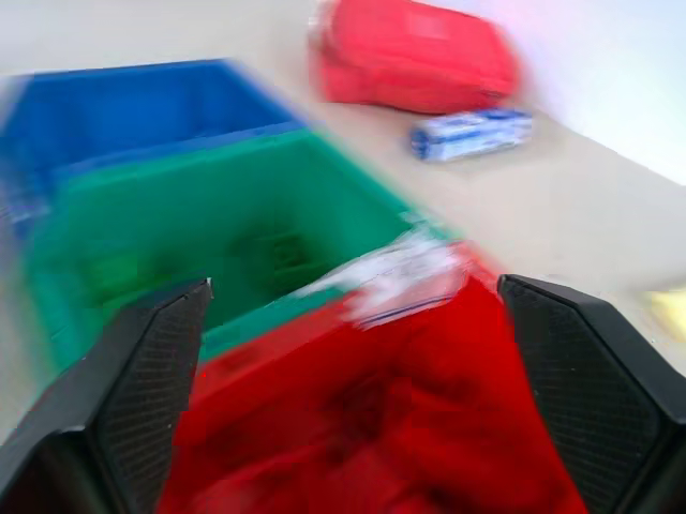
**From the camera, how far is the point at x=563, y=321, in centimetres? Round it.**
Its depth is about 8 cm.

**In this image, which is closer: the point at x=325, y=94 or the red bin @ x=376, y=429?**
The red bin @ x=376, y=429 is nearer the lens.

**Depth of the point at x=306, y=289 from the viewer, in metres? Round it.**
Its depth is about 0.17 m.

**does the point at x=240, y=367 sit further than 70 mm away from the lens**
yes

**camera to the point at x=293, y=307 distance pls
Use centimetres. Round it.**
Approximately 16 cm.

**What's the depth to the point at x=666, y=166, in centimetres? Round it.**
Roughly 47 cm from the viewpoint.

